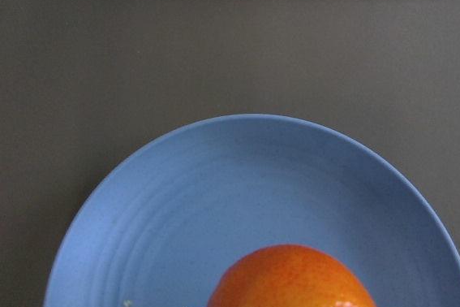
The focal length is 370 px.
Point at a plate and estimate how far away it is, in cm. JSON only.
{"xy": [225, 187], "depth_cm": 22.9}
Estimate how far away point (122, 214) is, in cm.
22.1
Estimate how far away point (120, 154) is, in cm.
24.5
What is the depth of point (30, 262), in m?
0.238
